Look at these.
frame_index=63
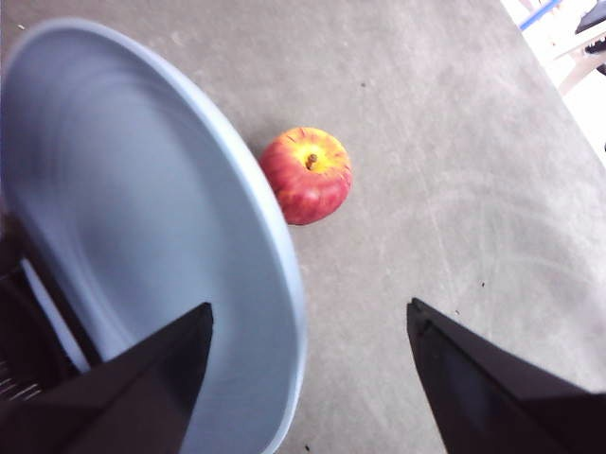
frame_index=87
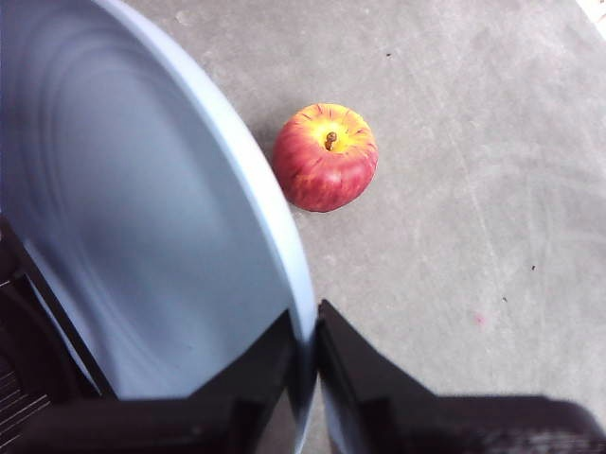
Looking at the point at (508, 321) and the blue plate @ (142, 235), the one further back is the point at (508, 321).
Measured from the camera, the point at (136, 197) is 15.8 centimeters away.
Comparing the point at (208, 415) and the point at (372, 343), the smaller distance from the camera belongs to the point at (208, 415).
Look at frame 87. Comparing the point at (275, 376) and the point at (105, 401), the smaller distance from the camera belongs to the point at (105, 401).
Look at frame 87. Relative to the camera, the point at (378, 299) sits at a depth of 34.2 centimeters.
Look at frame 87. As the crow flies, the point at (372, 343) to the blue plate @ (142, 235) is 21.7 centimeters.
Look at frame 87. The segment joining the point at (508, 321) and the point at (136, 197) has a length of 34.3 centimeters.
